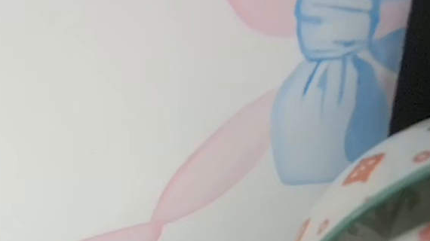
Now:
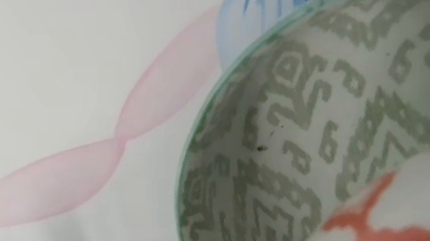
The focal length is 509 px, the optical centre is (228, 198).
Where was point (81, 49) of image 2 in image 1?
[123, 133]
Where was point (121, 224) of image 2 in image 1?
out of view
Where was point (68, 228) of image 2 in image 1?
out of view
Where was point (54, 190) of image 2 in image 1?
out of view
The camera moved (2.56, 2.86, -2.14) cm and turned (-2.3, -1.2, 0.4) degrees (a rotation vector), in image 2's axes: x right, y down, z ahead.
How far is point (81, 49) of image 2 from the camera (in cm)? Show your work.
Match in image 1: (123, 133)
Lens distortion: small, but non-square pixels can throw off triangulation
Depth: about 21.5 cm
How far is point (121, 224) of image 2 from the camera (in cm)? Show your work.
Match in image 1: out of view, so can't triangulate
Depth: about 28.8 cm
